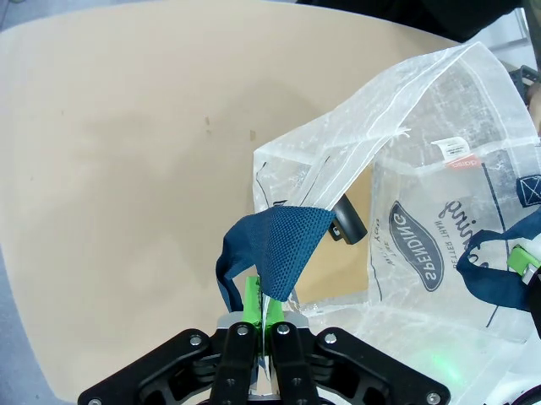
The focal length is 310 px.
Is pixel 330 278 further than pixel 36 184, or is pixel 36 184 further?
pixel 330 278

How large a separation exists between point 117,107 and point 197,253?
218 mm

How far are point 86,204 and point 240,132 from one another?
0.222 metres

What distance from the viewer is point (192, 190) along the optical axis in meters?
0.381

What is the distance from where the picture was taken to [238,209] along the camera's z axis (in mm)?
398

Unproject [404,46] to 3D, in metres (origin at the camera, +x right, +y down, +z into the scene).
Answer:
(0.238, -0.275, 0.430)

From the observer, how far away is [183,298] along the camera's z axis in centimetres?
39.0

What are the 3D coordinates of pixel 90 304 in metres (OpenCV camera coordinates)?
(-0.235, 0.129, 0.356)

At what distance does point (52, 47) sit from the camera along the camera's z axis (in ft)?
1.018

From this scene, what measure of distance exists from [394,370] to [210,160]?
13.48 inches

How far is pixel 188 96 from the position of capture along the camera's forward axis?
1.210ft

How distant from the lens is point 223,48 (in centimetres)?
37.3

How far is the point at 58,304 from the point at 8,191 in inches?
6.79

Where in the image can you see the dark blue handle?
(275,248)

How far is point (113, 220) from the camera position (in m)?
0.359

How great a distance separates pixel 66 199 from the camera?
1.114 feet
